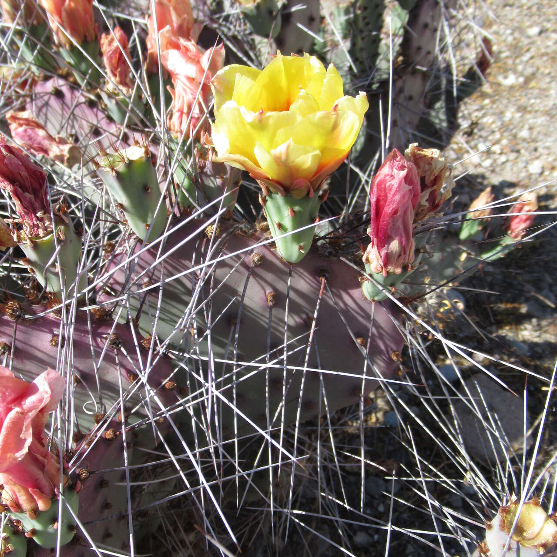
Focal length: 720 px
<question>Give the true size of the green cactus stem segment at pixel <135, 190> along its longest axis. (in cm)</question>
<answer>3.9</answer>
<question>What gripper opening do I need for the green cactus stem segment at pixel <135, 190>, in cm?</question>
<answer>1.9</answer>
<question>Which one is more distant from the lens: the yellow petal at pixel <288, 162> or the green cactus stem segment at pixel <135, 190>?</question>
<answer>green cactus stem segment</answer>
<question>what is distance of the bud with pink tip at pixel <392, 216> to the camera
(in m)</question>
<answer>0.268</answer>
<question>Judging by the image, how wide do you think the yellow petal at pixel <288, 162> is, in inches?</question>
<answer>0.8</answer>
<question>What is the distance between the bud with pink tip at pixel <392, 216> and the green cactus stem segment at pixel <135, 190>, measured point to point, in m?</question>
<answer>0.108</answer>
